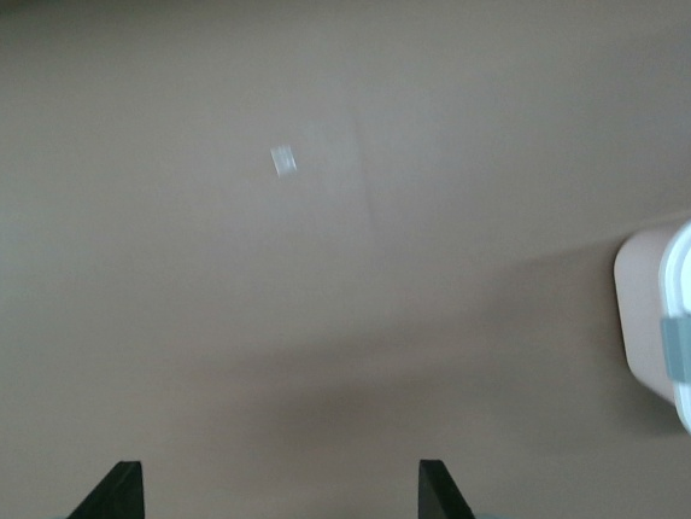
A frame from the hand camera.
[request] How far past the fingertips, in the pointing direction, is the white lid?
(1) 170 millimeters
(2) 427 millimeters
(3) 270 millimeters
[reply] 3
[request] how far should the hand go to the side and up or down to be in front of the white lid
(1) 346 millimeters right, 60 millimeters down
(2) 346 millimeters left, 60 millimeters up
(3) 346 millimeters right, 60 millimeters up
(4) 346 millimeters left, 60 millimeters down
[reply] 3
